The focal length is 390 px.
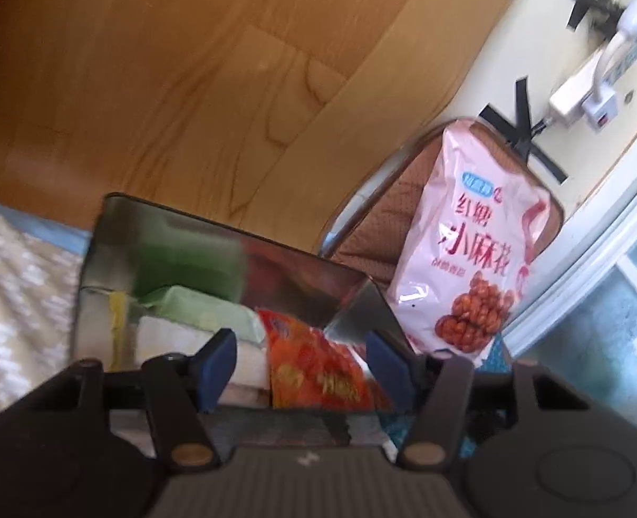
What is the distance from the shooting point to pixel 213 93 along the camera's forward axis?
0.862 ft

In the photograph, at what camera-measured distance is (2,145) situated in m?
0.222

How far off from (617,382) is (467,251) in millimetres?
399

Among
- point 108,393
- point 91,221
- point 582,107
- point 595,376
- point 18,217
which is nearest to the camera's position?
point 108,393

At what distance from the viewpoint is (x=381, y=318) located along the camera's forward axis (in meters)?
0.283

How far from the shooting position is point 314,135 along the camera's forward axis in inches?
12.43

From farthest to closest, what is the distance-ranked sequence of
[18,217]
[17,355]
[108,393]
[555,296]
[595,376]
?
[555,296]
[595,376]
[18,217]
[17,355]
[108,393]

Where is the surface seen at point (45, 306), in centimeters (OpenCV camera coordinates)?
(-16.8, 3.1, 19.9)

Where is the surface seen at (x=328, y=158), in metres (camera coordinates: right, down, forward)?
(0.009, -0.089, 0.339)

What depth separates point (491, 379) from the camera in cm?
9.2

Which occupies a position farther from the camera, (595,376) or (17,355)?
(595,376)

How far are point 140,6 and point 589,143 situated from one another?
56.3cm

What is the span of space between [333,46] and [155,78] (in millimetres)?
130

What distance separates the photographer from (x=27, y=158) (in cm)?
23.9

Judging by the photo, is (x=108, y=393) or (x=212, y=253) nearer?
(x=108, y=393)

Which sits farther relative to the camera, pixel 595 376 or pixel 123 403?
pixel 595 376

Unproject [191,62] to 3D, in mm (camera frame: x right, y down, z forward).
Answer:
(-88, -137, 239)

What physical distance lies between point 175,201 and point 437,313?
0.263 m

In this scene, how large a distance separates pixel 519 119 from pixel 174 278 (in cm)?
38.3

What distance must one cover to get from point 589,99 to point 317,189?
30.4cm

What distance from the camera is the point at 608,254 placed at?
498 mm

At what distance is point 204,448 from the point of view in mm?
62

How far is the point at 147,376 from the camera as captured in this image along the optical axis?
0.283 feet
